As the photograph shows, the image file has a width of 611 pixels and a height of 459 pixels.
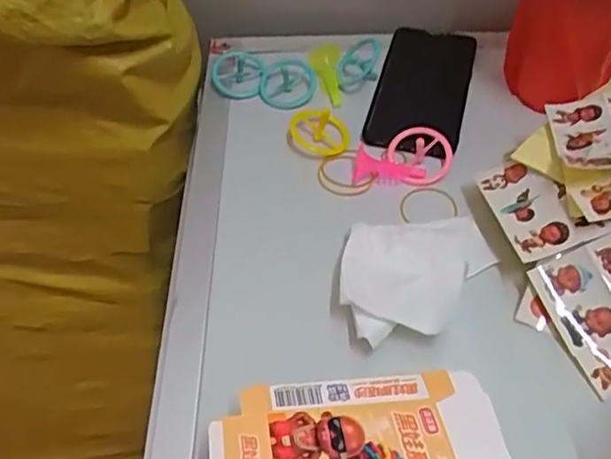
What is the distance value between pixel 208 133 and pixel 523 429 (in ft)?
1.14

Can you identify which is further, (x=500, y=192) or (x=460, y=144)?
(x=460, y=144)

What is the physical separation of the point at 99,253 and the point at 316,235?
239mm

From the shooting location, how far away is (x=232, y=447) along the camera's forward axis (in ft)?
1.00

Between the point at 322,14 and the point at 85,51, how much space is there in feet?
1.44

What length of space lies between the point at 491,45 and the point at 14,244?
49.4 centimetres

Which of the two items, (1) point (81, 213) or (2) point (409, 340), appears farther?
(1) point (81, 213)

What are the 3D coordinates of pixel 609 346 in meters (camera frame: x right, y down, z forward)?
(0.189, 0.072, 0.391)

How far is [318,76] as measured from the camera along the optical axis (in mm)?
552

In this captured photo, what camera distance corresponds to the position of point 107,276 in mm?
630

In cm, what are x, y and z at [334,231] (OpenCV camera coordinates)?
(2.2, 0.2, 49.2)

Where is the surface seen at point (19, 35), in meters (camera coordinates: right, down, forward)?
(-0.193, -0.131, 0.425)

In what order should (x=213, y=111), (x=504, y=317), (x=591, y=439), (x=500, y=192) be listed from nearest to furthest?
(x=591, y=439) < (x=504, y=317) < (x=500, y=192) < (x=213, y=111)

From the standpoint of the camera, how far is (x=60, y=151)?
527mm

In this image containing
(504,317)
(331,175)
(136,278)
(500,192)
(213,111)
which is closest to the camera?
(504,317)

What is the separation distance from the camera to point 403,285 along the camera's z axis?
40.8cm

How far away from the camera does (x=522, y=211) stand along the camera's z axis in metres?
0.43

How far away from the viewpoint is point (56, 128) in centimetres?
51.5

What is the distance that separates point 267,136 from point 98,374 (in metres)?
0.39

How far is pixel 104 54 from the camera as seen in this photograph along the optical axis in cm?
45.5

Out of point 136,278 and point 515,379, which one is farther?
point 136,278

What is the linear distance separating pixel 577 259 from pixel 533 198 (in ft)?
0.17

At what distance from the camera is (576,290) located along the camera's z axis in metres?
0.41
